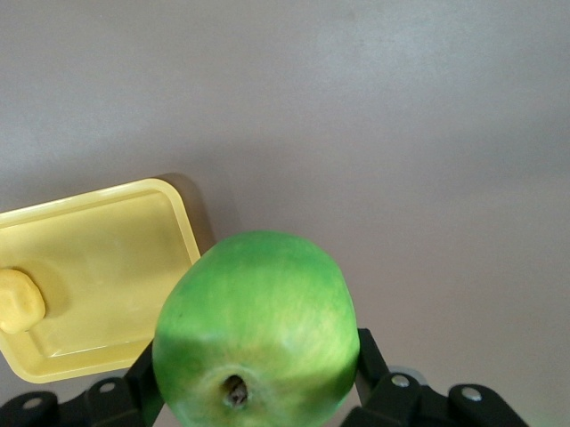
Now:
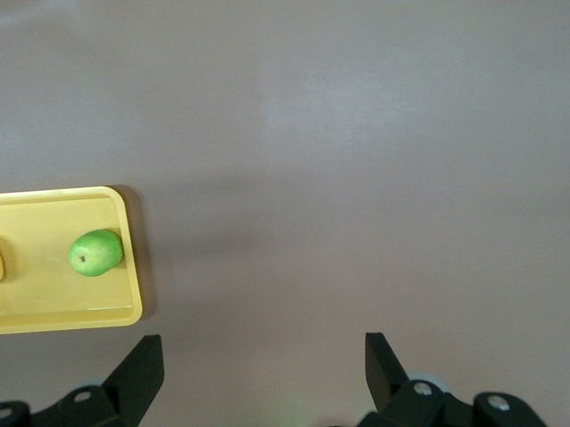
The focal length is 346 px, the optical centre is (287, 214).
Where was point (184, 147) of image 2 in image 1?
[249, 105]
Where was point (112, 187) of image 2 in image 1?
[161, 177]
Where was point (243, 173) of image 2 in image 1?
[335, 130]
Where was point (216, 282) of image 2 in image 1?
hidden
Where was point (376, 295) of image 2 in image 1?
[526, 268]
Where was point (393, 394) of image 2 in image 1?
on the gripper
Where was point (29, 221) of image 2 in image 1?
[63, 238]
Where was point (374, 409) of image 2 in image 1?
on the gripper
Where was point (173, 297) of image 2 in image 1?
hidden
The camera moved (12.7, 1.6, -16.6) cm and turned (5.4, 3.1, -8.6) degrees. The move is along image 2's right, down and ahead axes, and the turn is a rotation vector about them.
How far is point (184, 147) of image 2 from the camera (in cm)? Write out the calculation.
Same point in image 1: (249, 105)
Lens distortion: small
Without the rotation = (249, 105) rotated by (-5.4, -3.1, 8.6) degrees = (245, 134)
Parallax in x = 245 - 184 = 61 px
Pixels from centre = 245 - 287 = -42 px
Depth = (focal length × move right - pixels from centre × move ahead) / parallax = (346 × 12.7 - (-42) × (-16.6)) / 61 = (4394.2 - 697.2) / 61 = 3697 / 61 = 60.6 cm
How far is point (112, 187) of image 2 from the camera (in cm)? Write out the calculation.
Same point in image 1: (161, 177)
Lens distortion: small
Without the rotation = (161, 177) rotated by (-5.4, -3.1, 8.6) degrees = (145, 189)
Parallax in x = 145 - 112 = 33 px
Pixels from centre = 145 - 287 = -142 px
Depth = (focal length × move right - pixels from centre × move ahead) / parallax = (346 × 12.7 - (-142) × (-16.6)) / 33 = (4394.2 - 2357.2) / 33 = 2037 / 33 = 61.7 cm
